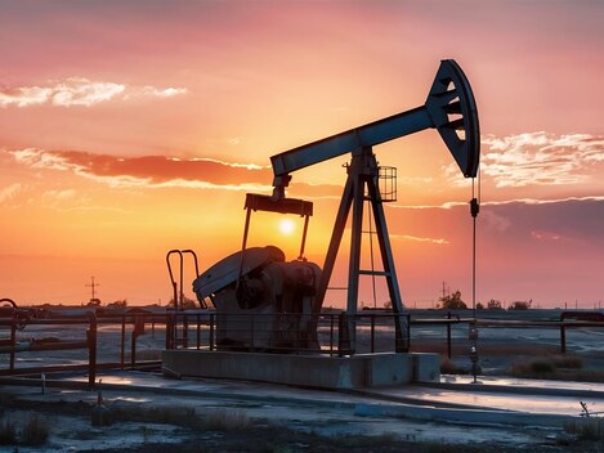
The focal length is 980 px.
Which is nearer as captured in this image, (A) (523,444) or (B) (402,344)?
(A) (523,444)

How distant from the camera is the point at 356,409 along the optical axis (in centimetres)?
1445

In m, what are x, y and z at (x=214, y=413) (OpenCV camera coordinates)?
(-1.20, 2.56, 13.35)

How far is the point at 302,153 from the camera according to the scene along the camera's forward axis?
69.4ft

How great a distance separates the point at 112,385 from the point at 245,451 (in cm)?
778

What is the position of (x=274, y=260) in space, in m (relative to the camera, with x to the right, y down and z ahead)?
(-0.57, 0.73, 20.73)

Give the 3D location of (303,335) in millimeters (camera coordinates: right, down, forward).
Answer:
(27, 2240, 20081)

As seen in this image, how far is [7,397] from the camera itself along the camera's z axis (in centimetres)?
1660

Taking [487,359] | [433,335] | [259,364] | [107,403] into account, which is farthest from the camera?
[433,335]

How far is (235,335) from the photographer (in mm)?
20797

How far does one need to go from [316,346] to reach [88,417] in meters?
6.91

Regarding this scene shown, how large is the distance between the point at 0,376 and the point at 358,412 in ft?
30.6

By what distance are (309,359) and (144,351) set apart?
17.4 meters

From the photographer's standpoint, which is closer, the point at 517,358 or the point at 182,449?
the point at 182,449

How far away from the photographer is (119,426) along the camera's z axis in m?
13.1

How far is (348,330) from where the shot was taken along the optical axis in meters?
18.5

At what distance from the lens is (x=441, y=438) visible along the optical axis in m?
11.8

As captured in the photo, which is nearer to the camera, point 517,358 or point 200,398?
point 200,398

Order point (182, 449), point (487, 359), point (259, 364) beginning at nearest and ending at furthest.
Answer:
point (182, 449), point (259, 364), point (487, 359)

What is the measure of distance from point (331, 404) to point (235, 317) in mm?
5815

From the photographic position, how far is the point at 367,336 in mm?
52473

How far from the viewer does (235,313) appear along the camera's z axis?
66.9ft

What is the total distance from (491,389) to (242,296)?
571 cm
